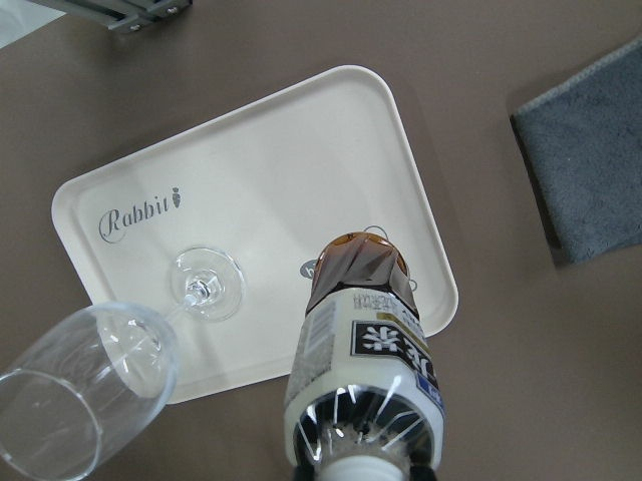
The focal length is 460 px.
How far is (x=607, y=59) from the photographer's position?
12.29 inches

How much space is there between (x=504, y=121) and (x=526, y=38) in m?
0.057

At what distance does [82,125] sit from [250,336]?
0.230m

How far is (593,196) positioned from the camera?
33.4cm

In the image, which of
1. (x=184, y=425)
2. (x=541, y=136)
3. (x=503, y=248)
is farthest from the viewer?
(x=184, y=425)

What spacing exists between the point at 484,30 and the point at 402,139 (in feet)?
0.304

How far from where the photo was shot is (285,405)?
6.00 inches

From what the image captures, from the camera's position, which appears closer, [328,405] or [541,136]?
[328,405]

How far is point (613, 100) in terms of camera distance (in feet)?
1.038

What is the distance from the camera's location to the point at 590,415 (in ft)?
1.265

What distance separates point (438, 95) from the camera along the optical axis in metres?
0.342

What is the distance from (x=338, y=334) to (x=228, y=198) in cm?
25.3

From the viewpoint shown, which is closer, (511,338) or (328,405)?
(328,405)

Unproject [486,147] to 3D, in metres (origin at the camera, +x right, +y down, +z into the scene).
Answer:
(0.122, -0.068, 0.346)

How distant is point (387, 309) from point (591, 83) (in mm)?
253

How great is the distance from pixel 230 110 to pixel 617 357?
0.367m

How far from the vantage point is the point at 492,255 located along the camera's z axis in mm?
365

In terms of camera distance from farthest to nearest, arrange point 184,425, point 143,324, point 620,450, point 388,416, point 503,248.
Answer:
point 184,425 → point 620,450 → point 503,248 → point 143,324 → point 388,416

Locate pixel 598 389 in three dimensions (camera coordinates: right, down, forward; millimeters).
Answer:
(226, 123, 379)

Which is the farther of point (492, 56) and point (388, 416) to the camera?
point (492, 56)

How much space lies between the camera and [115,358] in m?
0.256

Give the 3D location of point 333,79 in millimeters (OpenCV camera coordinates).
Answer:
(8, -120, 349)

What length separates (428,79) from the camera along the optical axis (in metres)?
0.340
